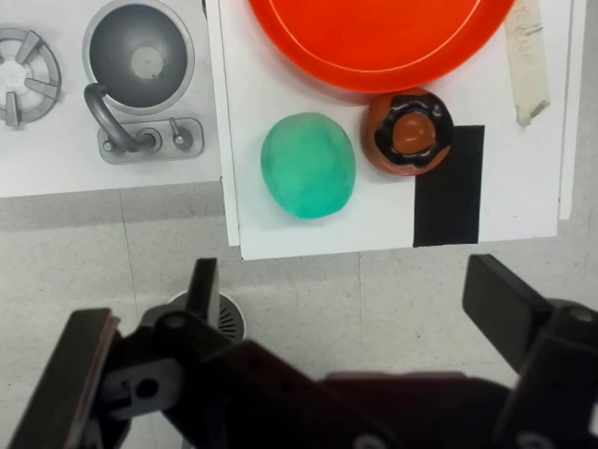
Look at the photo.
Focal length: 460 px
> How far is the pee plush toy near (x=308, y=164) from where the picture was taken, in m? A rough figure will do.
0.28
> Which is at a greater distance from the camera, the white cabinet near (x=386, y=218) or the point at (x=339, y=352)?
point at (x=339, y=352)
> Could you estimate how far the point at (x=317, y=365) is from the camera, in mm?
1275
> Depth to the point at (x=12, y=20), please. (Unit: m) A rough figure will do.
0.62
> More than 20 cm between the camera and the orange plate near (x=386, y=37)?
yes
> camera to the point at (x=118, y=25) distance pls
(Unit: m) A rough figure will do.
0.65
